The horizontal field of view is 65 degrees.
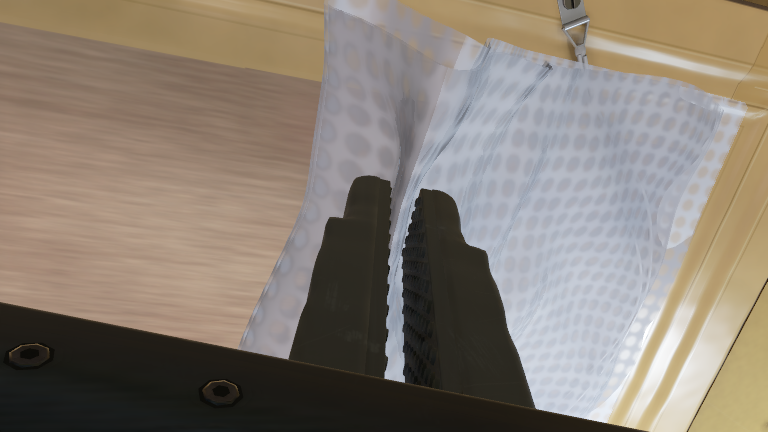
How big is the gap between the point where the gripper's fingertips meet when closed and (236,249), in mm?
156

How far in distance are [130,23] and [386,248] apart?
192mm

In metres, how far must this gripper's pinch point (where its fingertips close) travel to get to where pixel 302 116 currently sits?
0.126

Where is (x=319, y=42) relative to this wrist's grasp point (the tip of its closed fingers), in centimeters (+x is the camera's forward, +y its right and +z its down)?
(9.5, -3.4, -8.1)

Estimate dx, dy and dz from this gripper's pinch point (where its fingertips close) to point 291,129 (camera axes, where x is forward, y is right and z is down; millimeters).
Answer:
(110, -49, -43)

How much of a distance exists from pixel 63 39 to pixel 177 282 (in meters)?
0.129

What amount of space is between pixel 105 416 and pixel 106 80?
24.8 cm

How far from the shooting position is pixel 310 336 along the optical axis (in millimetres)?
98

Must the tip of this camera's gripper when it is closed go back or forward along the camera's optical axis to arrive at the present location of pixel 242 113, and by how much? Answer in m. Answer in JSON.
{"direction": "forward", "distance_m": 0.103}

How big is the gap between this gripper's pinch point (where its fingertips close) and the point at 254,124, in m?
0.133

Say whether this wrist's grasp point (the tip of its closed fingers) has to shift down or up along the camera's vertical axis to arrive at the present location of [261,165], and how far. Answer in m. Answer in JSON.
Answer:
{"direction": "up", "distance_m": 0.026}

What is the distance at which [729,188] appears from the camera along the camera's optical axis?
1.138ft

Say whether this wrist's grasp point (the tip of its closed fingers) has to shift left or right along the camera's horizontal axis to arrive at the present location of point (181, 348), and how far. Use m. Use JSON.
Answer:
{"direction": "left", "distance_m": 0.028}

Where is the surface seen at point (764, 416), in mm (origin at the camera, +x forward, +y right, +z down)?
(468, 293, 155)

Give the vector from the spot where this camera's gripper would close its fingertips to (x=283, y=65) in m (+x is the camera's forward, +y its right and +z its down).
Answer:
(0.096, -0.051, -0.071)

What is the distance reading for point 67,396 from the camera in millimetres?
61

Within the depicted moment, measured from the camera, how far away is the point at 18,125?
27.5 centimetres

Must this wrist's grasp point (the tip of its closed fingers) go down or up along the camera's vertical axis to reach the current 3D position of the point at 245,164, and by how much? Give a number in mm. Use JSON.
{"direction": "up", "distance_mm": 26}

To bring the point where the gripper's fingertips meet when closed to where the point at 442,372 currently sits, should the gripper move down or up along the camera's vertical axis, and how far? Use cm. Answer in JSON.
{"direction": "down", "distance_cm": 2.4}

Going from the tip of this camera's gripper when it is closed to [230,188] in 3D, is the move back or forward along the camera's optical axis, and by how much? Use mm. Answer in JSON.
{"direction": "forward", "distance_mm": 117}
